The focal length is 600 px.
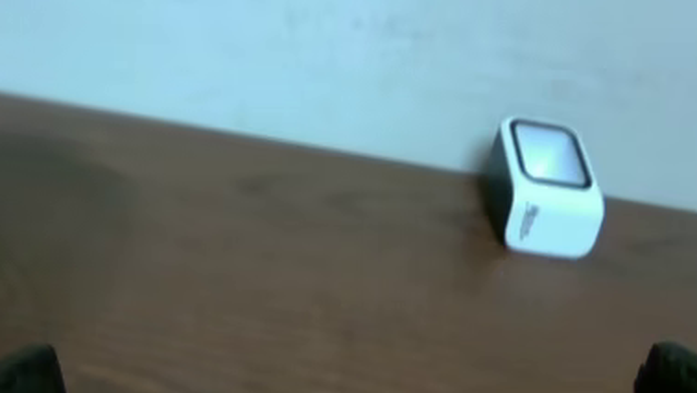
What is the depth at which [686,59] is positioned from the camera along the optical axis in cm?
61.7

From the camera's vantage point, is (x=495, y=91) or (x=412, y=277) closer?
(x=412, y=277)

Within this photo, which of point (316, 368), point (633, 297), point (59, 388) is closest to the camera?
point (59, 388)

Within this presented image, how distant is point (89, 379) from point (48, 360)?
28.2cm

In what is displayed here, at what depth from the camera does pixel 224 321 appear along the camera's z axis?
1.336ft

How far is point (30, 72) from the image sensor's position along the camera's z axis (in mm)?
604

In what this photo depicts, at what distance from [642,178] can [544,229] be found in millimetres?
227

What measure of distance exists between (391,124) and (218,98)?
186 mm

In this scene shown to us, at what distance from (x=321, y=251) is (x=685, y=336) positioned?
307 mm

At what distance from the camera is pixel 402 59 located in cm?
60.7

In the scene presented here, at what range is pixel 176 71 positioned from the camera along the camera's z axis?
1.991 ft

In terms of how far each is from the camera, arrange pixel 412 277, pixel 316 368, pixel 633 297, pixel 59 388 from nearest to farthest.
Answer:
pixel 59 388 < pixel 316 368 < pixel 412 277 < pixel 633 297

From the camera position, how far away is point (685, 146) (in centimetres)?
67.0

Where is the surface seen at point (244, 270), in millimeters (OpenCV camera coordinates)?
(-79, 55, 458)

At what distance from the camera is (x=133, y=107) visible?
0.63 meters

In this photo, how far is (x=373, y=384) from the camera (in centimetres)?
38.8

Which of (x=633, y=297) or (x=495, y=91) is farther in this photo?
(x=495, y=91)

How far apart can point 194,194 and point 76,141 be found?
0.456 feet

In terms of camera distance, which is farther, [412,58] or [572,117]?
[572,117]

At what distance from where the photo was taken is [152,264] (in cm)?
44.2

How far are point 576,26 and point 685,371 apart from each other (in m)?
0.58

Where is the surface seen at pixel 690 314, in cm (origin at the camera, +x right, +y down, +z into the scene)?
(29.8, 10.2, 52.4)

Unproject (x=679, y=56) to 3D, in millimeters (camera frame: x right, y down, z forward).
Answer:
(345, -146, 614)
